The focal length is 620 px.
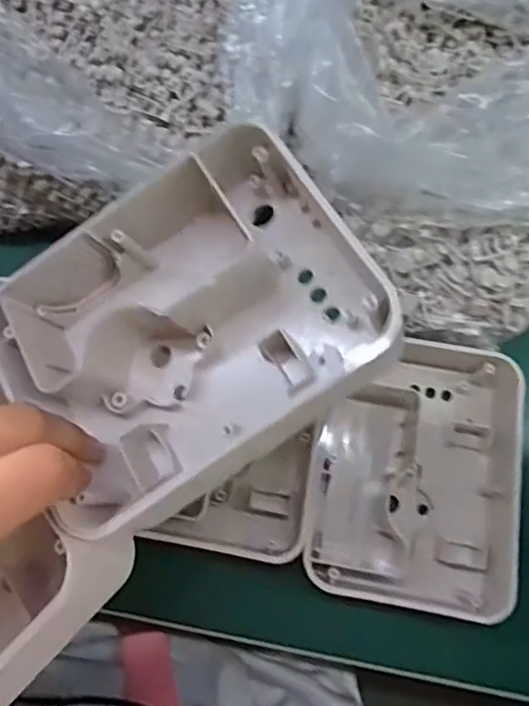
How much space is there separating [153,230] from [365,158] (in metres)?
0.12

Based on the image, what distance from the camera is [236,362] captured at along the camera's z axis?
9.23 inches

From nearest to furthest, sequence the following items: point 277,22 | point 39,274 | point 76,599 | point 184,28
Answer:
point 76,599 < point 39,274 < point 277,22 < point 184,28

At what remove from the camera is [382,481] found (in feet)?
1.13

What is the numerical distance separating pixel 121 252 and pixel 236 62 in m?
0.13

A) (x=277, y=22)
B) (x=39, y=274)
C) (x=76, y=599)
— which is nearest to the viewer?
(x=76, y=599)

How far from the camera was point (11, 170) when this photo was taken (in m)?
0.32

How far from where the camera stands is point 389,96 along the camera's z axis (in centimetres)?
35.1

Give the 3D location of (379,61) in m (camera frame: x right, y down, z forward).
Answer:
(0.067, -0.170, 0.345)

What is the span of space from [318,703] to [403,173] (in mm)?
359

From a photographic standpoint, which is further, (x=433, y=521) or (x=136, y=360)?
(x=433, y=521)

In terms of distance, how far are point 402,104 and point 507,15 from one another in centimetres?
8.6

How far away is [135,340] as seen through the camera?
241 millimetres

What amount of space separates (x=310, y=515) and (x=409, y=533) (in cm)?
6.5

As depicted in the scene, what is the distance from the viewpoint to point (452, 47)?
372mm

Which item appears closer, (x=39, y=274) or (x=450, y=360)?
(x=39, y=274)

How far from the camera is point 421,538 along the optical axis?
0.34 meters

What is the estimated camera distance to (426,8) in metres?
0.37

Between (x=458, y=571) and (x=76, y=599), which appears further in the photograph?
(x=458, y=571)

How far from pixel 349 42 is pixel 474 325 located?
0.537 feet

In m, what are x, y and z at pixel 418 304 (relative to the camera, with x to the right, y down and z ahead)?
(0.085, -0.027, 0.340)

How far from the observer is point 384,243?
1.084 ft

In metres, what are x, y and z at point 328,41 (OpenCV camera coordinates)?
(0.032, -0.154, 0.292)
